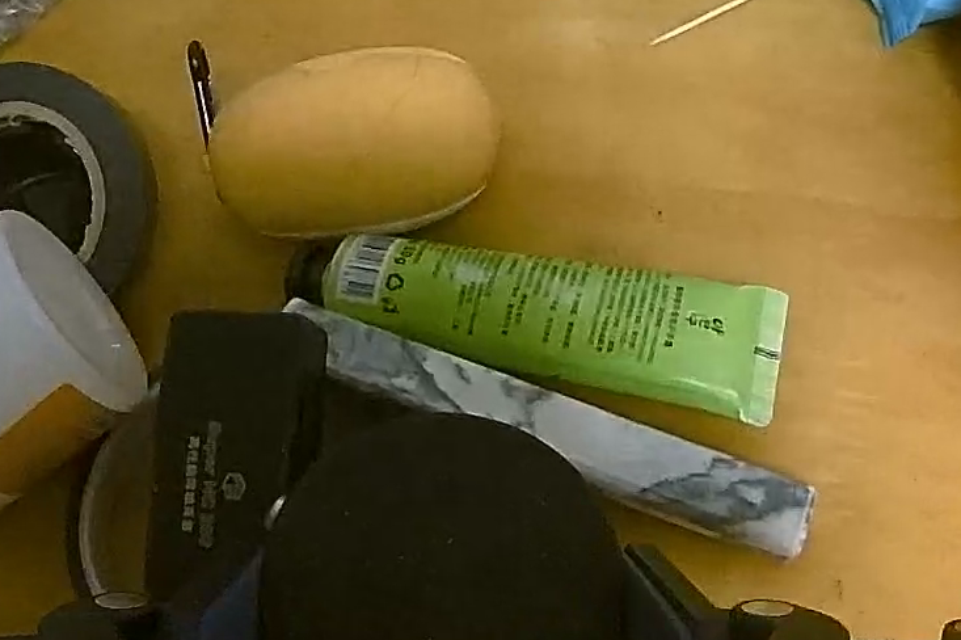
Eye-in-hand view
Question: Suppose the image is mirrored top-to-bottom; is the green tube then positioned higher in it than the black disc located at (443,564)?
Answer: no

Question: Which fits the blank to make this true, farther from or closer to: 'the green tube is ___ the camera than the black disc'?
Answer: farther from

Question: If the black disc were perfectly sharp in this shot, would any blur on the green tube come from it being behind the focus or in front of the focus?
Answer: behind the focus

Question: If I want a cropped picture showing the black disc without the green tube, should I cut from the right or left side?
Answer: right

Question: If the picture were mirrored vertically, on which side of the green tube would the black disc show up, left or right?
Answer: left

